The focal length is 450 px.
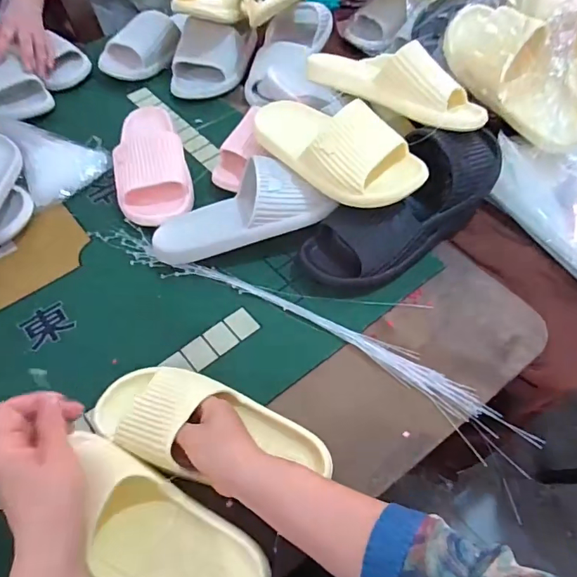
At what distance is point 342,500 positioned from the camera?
0.34 metres

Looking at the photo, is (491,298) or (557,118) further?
(557,118)

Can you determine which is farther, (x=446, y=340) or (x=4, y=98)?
(x=4, y=98)

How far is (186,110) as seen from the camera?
32.59 inches

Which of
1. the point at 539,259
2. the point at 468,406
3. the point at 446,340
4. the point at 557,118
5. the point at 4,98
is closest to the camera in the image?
the point at 468,406

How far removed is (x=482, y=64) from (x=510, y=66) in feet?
0.13

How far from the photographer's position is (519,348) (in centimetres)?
48.7

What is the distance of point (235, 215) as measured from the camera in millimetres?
615

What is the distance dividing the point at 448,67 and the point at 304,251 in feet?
1.30

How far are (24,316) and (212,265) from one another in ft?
0.80

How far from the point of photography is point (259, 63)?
86.4 cm

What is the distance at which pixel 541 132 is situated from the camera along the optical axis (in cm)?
65.2

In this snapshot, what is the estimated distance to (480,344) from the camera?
0.49 metres

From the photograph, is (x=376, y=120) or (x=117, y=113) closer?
(x=376, y=120)

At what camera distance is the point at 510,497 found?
2.786 ft

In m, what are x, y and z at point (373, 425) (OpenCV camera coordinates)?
(0.089, 0.143, 0.446)

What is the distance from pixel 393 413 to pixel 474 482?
557 millimetres

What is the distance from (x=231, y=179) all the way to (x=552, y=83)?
46.9cm

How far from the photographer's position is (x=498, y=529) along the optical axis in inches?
32.88

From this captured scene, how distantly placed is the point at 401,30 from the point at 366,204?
1.742 ft

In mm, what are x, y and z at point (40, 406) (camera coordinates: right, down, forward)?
(-196, 95, 357)

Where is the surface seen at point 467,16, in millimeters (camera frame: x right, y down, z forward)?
(279, -415, 730)

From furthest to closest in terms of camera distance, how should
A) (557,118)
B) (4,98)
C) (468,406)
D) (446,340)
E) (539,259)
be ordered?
(4,98) > (557,118) > (539,259) > (446,340) > (468,406)
